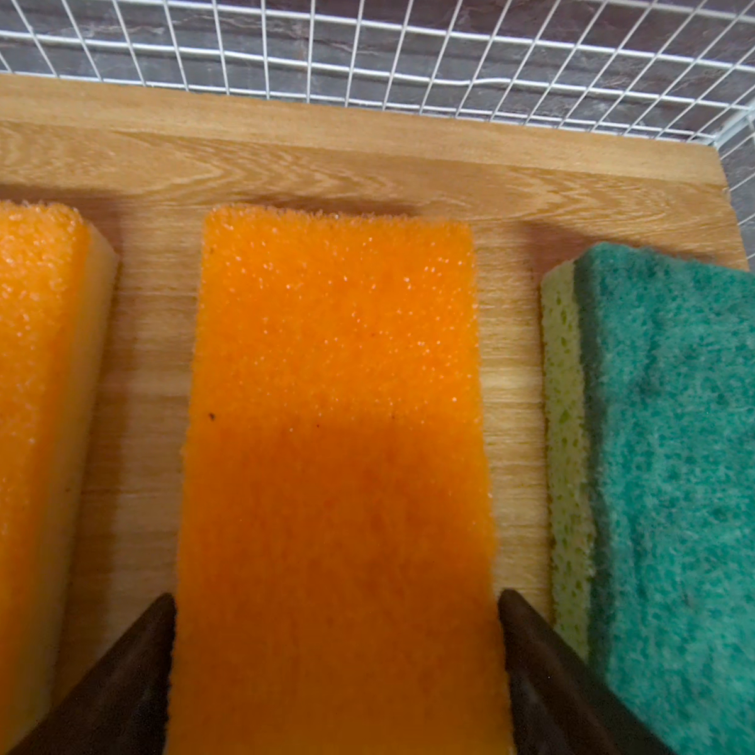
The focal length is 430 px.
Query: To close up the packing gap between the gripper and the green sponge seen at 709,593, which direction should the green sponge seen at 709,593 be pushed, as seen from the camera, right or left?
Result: Left
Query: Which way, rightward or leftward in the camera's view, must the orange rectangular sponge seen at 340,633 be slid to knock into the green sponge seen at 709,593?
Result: Rightward
